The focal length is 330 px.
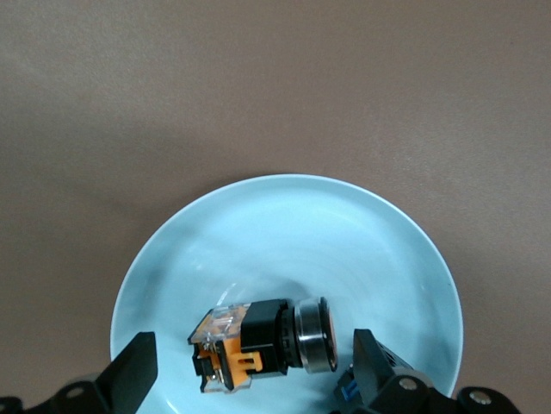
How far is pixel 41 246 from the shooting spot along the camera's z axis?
0.18 meters

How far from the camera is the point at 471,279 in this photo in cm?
19.3

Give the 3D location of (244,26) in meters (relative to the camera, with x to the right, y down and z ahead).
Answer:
(-0.017, -0.094, 0.169)

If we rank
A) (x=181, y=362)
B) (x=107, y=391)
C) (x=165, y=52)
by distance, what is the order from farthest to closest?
1. (x=181, y=362)
2. (x=165, y=52)
3. (x=107, y=391)

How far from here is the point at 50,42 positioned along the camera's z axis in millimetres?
167

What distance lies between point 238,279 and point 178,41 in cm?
12.9

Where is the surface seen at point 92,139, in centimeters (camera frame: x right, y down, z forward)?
(-9.8, -3.8, 17.4)

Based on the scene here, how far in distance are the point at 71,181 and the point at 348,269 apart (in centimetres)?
15.7

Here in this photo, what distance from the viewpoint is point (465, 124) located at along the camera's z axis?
18.0 centimetres

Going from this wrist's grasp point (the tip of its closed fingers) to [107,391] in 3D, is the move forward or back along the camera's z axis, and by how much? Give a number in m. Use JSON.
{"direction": "back", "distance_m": 0.053}

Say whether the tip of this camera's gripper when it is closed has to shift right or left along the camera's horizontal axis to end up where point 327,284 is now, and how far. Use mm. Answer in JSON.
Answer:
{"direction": "right", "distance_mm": 38}

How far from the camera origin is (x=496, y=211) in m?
0.19

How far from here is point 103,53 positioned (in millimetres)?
168

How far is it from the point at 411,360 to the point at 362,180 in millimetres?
108

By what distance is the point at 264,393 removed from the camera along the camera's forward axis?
19.5 cm

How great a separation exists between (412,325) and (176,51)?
0.644ft

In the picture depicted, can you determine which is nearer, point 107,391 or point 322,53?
point 107,391

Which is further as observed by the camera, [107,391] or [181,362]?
[181,362]

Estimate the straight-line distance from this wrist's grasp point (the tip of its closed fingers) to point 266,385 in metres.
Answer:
0.05

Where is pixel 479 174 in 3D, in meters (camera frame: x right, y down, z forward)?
(0.112, -0.020, 0.184)

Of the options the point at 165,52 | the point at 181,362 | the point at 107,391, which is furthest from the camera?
the point at 181,362

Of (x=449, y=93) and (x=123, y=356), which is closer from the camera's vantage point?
(x=123, y=356)

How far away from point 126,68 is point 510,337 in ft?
0.87

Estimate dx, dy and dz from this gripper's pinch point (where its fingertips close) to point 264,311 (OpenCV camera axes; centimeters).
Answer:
(0.4, -1.1, 0.4)

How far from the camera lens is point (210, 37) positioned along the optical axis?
16.9 cm

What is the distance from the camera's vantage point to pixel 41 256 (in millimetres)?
182

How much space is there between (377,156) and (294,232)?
2.40 inches
